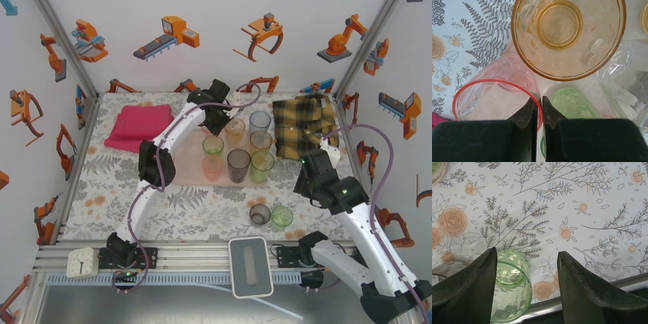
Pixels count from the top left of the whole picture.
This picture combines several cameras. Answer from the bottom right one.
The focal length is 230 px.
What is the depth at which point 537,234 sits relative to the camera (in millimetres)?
322

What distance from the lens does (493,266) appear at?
0.432 ft

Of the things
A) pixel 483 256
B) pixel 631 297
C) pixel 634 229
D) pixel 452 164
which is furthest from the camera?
pixel 634 229

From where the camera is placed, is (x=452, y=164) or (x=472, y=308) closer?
(x=472, y=308)

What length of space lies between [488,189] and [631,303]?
10.65 inches

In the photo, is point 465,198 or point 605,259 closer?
point 465,198

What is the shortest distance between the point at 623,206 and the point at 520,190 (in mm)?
137

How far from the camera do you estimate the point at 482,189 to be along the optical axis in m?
0.306

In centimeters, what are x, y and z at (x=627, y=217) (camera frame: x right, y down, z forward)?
(11.6, -3.4, 31.5)

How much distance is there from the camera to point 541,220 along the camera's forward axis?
31.7cm

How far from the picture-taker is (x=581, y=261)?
1.088 feet

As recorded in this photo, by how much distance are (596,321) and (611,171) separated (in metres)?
0.271

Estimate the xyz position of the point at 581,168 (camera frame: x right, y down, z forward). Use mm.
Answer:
(54, -96, 299)

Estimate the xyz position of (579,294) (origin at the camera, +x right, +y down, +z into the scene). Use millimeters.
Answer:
(14, 18, 85)

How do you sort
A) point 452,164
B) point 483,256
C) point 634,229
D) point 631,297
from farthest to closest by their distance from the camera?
point 634,229 → point 452,164 → point 483,256 → point 631,297

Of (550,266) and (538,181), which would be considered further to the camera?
(550,266)

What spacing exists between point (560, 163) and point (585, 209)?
0.224ft

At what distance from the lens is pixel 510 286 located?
0.338 metres

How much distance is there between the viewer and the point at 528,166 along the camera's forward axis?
298 millimetres

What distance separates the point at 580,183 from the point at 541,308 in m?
0.187

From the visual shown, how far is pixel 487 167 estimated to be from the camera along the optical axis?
0.298 metres

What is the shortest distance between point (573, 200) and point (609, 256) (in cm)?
9.3

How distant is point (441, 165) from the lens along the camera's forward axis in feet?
0.964
